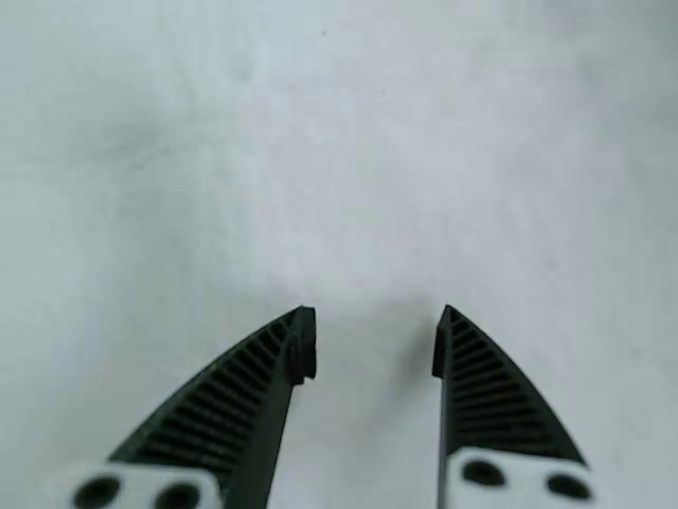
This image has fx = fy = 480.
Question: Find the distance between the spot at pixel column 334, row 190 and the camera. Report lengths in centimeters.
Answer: Depth: 15 cm.

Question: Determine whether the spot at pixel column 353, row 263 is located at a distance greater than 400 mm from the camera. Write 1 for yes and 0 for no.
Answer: 0

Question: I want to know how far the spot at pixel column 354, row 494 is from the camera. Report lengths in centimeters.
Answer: I'd estimate 14 cm.

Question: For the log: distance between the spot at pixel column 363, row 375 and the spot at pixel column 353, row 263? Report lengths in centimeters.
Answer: My estimate is 3 cm.

